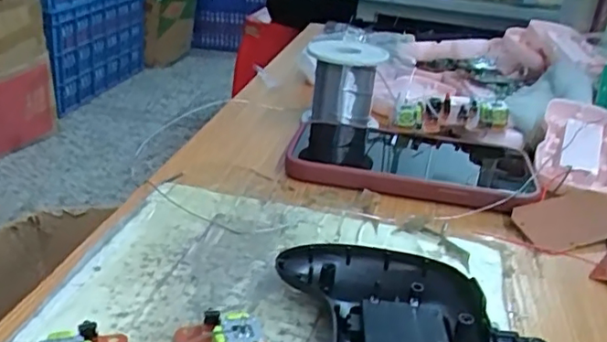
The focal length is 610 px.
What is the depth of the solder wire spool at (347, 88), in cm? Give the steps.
Endpoints: (347, 40), (347, 124)
Real size ≈ 7.0 cm
Apparent size = 124 − 40 = 84 px
Distance from the camera = focal length × real size / apparent size = 610 × 7.0 / 84 = 50.8 cm
